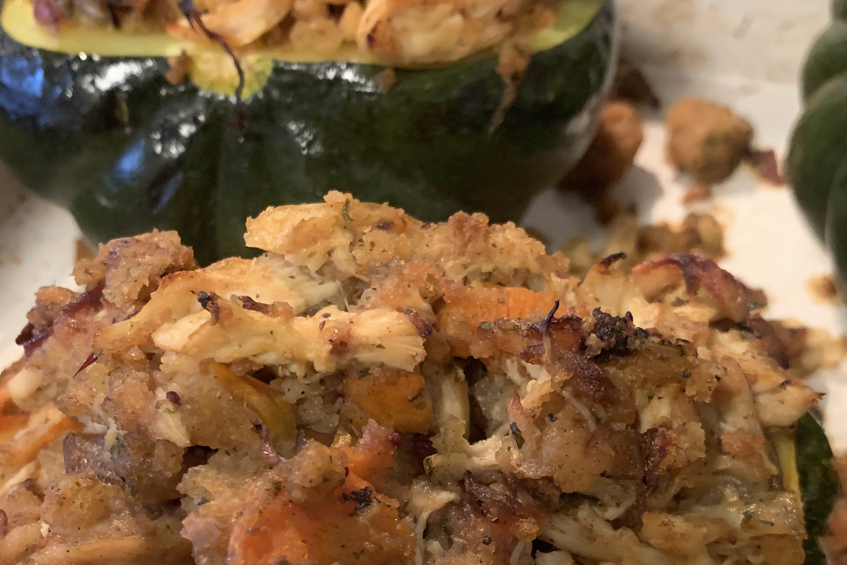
Okay, the stuffed acorn squash half at pixel 307,17 versus the crumb on baking tray at pixel 608,150: which one's closer to the camera?
=> the stuffed acorn squash half
Measure how far the point at 753,258 and the stuffed acorn squash half at pixel 307,17 are from each other.
=> 10.7 cm
How far is the crumb on baking tray at pixel 608,150 located from the point at 220,485?
=> 16.8 cm
Say which is nearer to the lens: the point at 220,485 or the point at 206,162.
=> the point at 220,485
does the point at 92,17 sit further than 14 cm away from the lens
Reply YES or NO.
=> YES
